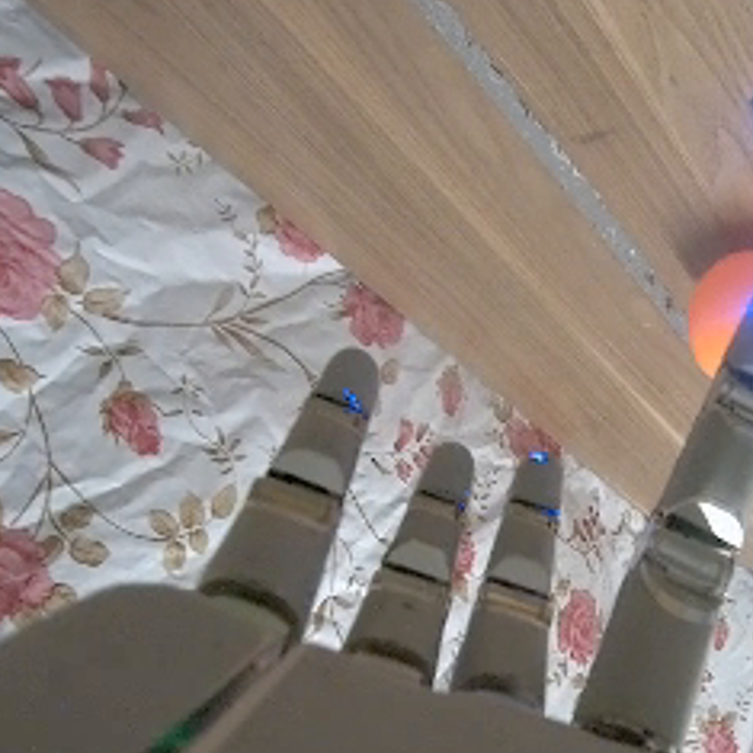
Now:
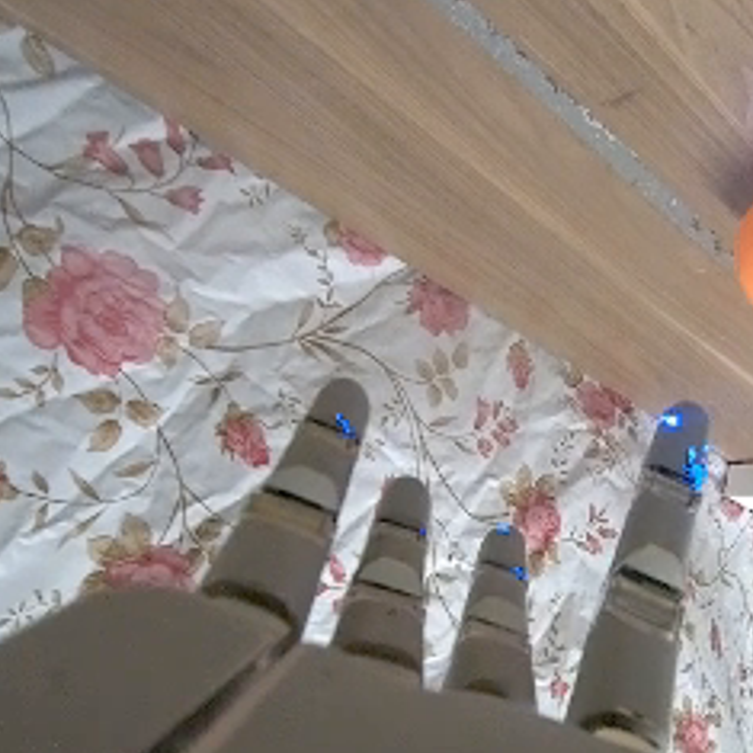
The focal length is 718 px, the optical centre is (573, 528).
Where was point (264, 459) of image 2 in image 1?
[154, 448]
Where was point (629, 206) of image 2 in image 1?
[585, 248]
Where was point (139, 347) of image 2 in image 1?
[21, 302]
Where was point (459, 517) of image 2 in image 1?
[366, 540]
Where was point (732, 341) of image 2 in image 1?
[669, 400]
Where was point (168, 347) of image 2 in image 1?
[56, 307]
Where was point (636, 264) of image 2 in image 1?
[583, 308]
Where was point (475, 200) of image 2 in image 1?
[426, 212]
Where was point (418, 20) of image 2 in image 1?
[391, 12]
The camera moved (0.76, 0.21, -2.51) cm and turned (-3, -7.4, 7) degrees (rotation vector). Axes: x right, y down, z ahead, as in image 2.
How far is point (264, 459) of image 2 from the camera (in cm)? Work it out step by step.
Same point in image 1: (154, 448)
Lens distortion: small
Without the rotation = (154, 448) rotated by (3, 7.4, -7) degrees = (260, 459)
Parallax in x = 260 - 264 = -4 px, too small to triangulate
Depth by eye ~ 55.2 cm
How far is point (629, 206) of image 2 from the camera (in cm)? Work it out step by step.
Same point in image 1: (585, 248)
Lens distortion: small, but non-square pixels can throw off triangulation
Depth by eye ~ 48.8 cm
